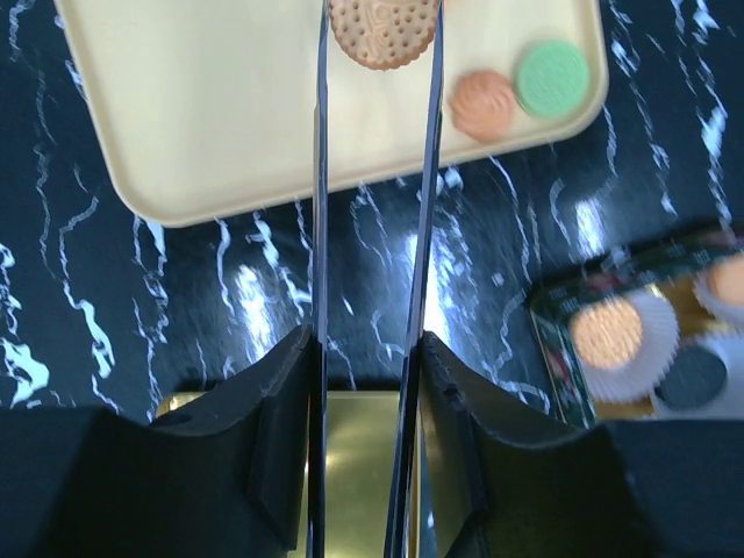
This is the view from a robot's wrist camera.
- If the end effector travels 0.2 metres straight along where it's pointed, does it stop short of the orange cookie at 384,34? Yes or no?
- no
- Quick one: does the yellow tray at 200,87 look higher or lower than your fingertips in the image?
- Higher.
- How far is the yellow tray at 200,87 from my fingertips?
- About 21.5 centimetres.
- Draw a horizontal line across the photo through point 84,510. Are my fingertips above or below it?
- Above.
